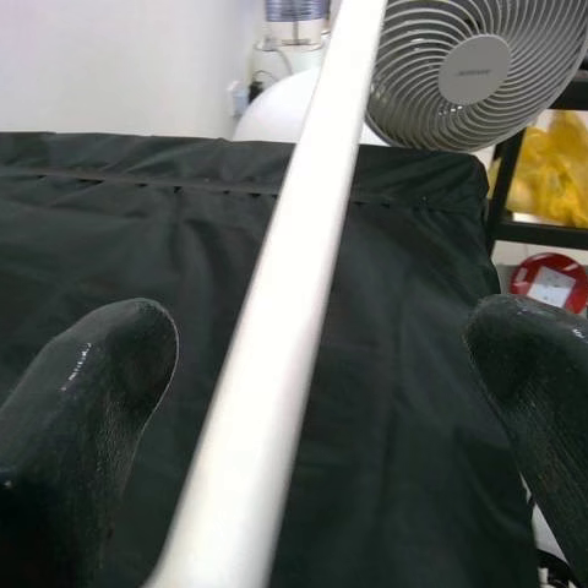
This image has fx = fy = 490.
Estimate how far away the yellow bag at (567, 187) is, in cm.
95.1
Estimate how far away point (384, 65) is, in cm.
52.2
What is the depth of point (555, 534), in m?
0.075
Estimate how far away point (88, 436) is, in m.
0.064
